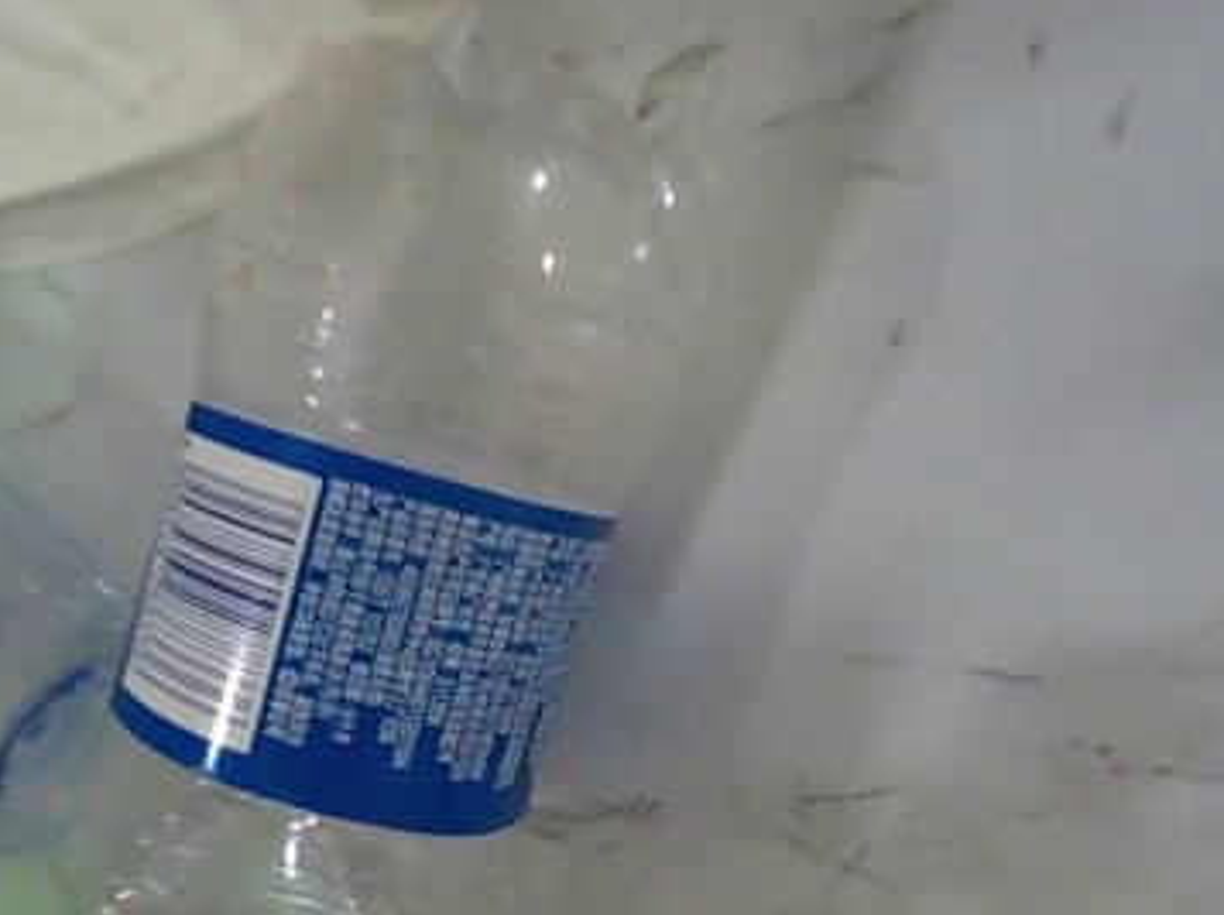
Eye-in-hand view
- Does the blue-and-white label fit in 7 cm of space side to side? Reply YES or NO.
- YES
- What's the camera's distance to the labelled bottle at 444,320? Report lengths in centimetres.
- ~15.8 cm
